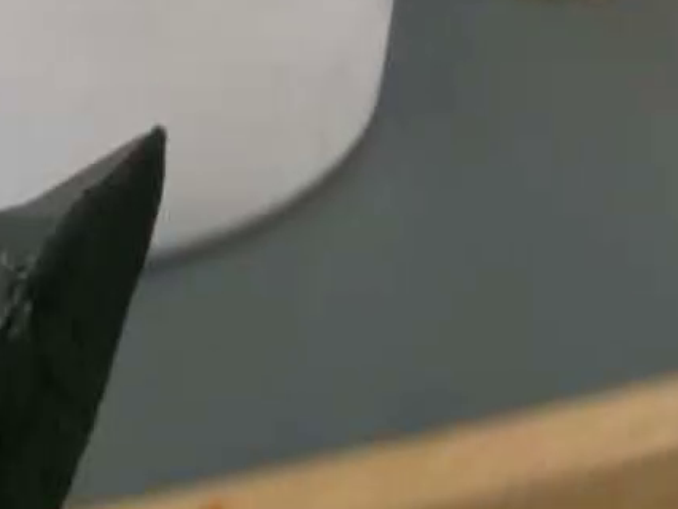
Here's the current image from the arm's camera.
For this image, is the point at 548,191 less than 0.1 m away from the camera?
No
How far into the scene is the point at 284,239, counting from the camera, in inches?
Roughly 9.4 in
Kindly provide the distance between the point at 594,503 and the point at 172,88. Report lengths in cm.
Roughly 13.0 cm
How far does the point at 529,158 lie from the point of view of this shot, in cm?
Roughly 26.3 cm
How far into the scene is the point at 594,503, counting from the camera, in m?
Roughly 0.183 m
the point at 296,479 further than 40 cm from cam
No
